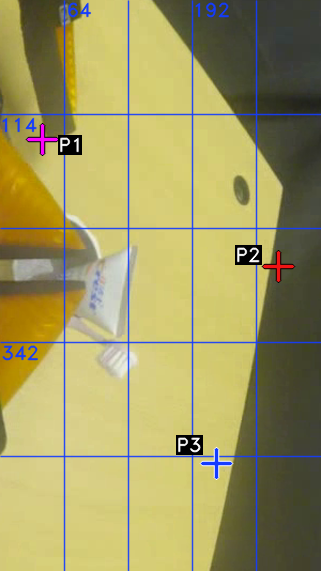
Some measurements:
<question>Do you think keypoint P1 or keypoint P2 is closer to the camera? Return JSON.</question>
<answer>{"result": "keypoint P1"}</answer>
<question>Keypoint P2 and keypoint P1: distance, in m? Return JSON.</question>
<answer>{"result_m": 0.627}</answer>
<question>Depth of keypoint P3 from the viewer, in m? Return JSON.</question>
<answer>{"result_m": 0.470}</answer>
